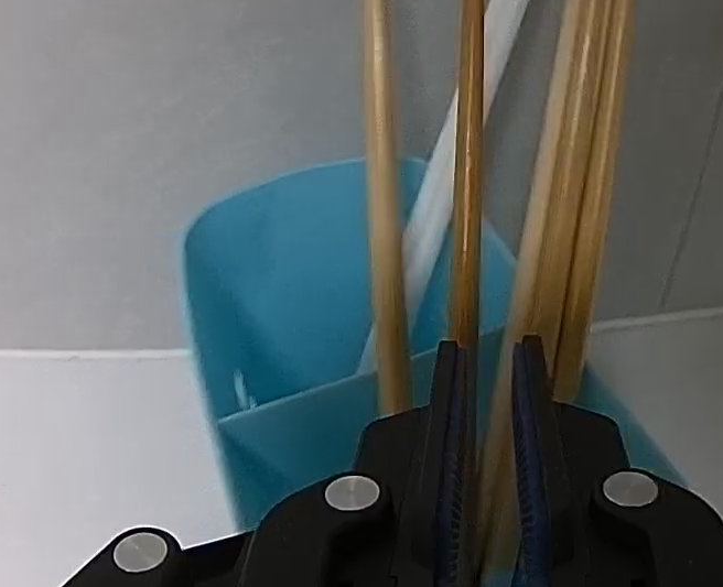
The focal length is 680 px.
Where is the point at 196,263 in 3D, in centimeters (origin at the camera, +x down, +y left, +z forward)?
(-0.7, 4.5, 18.2)

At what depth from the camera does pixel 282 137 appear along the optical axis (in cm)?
23.6

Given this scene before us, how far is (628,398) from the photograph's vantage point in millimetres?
283

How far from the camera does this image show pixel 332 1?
7.82 inches

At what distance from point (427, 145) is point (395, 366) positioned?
0.344ft

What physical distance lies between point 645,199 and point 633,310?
69mm

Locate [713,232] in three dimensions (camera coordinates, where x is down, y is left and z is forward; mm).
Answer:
(-24, -155, 270)

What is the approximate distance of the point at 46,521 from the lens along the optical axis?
266 millimetres

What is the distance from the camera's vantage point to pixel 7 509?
26.9 centimetres

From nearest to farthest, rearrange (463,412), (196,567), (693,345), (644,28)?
1. (196,567)
2. (463,412)
3. (644,28)
4. (693,345)

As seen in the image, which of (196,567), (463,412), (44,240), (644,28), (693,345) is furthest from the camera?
(693,345)

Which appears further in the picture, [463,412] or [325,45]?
[325,45]

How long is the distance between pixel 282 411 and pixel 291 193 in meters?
0.072

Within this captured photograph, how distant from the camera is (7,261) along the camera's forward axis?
283 millimetres

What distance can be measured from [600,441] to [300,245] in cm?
13.2

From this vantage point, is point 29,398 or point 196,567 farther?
point 29,398

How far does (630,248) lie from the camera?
0.905 ft

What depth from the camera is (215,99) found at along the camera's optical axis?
225 mm

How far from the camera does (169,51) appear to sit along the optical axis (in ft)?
0.692

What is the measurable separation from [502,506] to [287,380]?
0.351ft

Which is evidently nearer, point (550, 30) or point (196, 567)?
point (196, 567)

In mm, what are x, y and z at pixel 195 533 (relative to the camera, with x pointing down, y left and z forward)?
(99, 70, 261)

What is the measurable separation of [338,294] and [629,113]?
4.85 inches
